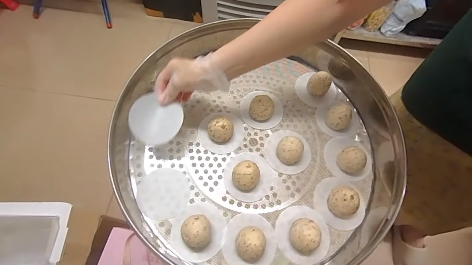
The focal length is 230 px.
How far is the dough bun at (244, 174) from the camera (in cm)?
43.6
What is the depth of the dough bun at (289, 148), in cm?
46.3
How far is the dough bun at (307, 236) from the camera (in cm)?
39.8
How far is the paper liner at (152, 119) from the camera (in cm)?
42.4
